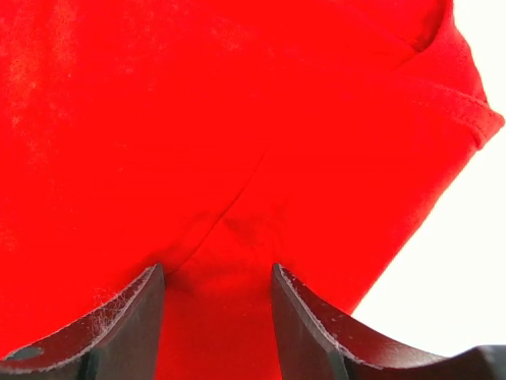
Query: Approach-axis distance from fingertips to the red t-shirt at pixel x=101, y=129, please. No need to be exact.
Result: Roughly 5cm.
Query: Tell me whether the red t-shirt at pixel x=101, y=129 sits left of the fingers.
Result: Yes.
